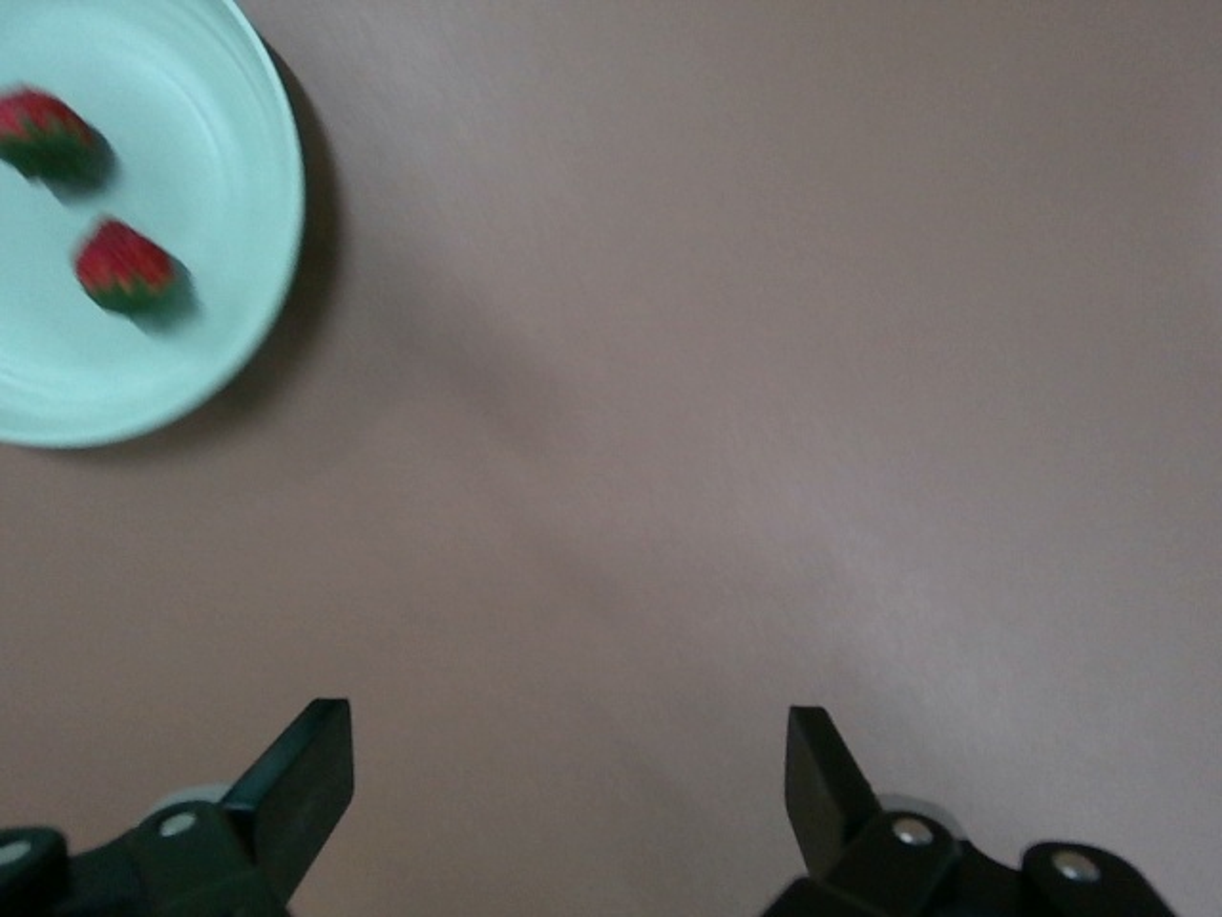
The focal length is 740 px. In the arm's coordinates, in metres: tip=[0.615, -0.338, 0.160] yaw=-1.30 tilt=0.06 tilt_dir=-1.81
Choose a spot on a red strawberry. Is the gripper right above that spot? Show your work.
Red strawberry: pixel (125, 272)
Going straight down, the gripper lands at: (575, 568)
Error right in the picture: about -0.164 m
Error up in the picture: about 0.124 m
Picture right, in the arm's axes = (cos(yaw), sin(yaw)) = (cos(-1.30), sin(-1.30)) = (0.267, -0.964)
Picture up, in the arm's axes = (-sin(yaw), cos(yaw)) = (0.964, 0.267)
Move = error right * picture right + error up * picture up = -0.164 * (0.267, -0.964) + 0.124 * (0.964, 0.267) = (0.076, 0.191) m
Target = tip + move = (0.615, -0.338) + (0.076, 0.191) = (0.691, -0.147) m
Length of the move = sqrt(0.076^2 + 0.191^2) = 0.206 m
Lined up (within 0.02 m)? 0.206 >= 0.02, so no
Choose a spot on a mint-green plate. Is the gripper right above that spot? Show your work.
Mint-green plate: pixel (176, 77)
Going straight down, the gripper lands at: (575, 568)
Error right in the picture: about -0.151 m
Error up in the picture: about 0.202 m
Picture right, in the arm's axes = (cos(yaw), sin(yaw)) = (cos(-1.30), sin(-1.30)) = (0.267, -0.964)
Picture up, in the arm's axes = (-sin(yaw), cos(yaw)) = (0.964, 0.267)
Move = error right * picture right + error up * picture up = -0.151 * (0.267, -0.964) + 0.202 * (0.964, 0.267) = (0.154, 0.199) m
Target = tip + move = (0.615, -0.338) + (0.154, 0.199) = (0.769, -0.139) m
Length of the move = sqrt(0.154^2 + 0.199^2) = 0.252 m
Lined up (within 0.02 m)? 0.252 >= 0.02, so no
